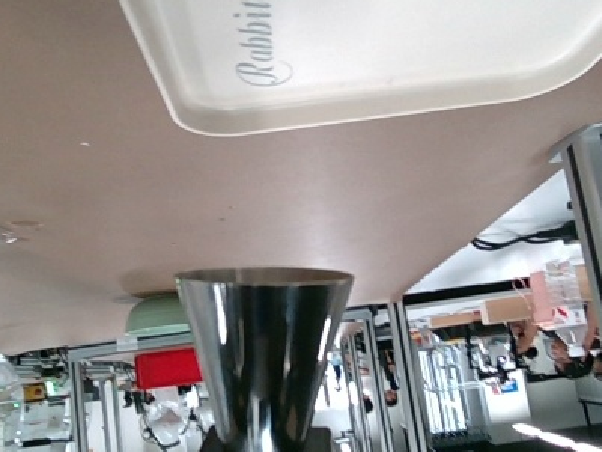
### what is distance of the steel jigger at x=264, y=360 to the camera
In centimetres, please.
12.1 cm.

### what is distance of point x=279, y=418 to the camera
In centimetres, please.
12.6 cm.

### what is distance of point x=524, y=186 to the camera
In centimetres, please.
60.4 cm.

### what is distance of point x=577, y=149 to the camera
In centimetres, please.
45.0 cm.

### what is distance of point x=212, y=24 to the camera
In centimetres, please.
24.8 cm.

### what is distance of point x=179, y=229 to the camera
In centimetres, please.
58.0 cm.

